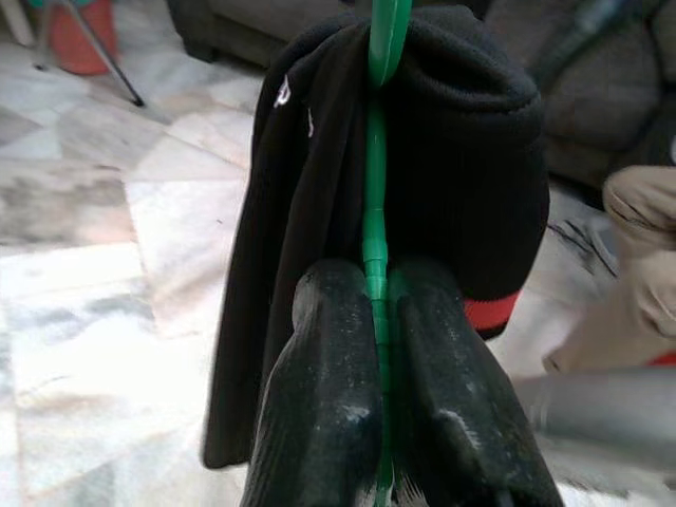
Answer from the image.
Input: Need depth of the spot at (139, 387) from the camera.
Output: Roughly 84.3 centimetres from the viewpoint.
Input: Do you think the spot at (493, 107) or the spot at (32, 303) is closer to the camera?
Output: The spot at (493, 107) is nearer the lens.
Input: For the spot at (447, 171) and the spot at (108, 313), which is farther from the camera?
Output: The spot at (108, 313), it's more distant.
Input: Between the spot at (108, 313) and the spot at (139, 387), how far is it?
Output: That's roughly 18.8 centimetres.
